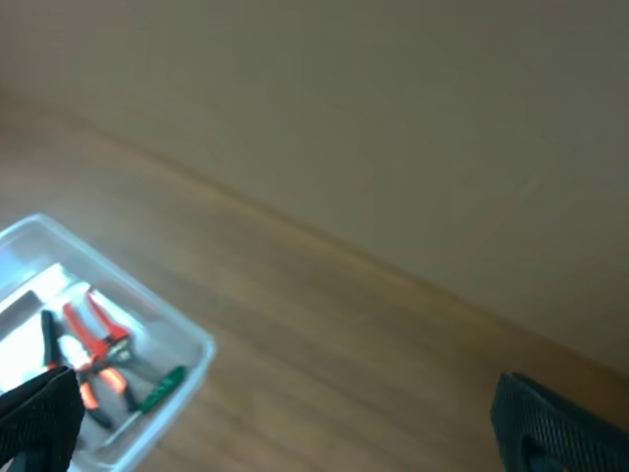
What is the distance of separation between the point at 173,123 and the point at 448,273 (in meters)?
0.502

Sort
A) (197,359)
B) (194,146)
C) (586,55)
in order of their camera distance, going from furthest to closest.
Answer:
(194,146)
(197,359)
(586,55)

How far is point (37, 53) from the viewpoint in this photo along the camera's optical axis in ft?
2.264

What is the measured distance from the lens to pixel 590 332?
64.9 cm

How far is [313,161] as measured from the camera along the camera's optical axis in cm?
62.4

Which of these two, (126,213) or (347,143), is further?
(126,213)

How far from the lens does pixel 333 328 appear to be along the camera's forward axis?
0.631 meters

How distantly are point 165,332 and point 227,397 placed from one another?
0.124 metres

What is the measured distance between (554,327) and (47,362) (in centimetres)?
71.4

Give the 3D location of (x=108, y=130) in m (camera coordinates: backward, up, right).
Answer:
(-0.764, 0.197, -0.385)

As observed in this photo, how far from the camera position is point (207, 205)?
0.724 metres

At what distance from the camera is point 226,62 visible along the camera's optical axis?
561mm

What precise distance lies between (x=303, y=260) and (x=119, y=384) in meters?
0.324

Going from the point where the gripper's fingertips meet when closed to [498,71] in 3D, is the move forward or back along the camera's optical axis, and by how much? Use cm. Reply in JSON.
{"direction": "forward", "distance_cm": 35.0}

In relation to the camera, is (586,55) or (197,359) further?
(197,359)

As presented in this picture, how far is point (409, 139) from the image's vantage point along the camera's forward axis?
538 millimetres

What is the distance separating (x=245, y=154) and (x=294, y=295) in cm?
23.5

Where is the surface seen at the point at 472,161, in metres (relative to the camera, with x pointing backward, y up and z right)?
(-0.527, 0.090, 0.190)

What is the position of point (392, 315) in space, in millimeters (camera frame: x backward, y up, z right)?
(-665, -122, 119)

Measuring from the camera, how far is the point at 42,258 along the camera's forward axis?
0.578 meters

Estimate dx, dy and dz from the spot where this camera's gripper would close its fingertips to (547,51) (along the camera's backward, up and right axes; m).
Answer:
(-0.321, 0.210, 0.227)

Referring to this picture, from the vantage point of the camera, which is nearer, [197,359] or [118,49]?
[197,359]

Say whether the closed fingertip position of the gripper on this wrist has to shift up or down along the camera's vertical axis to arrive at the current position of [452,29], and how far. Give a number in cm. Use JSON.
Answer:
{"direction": "up", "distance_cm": 24.1}

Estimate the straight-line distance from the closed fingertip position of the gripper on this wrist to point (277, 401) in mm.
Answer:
490

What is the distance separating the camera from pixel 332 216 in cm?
69.1

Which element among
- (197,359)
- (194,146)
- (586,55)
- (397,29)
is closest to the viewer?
(586,55)

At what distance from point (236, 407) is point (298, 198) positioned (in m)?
0.327
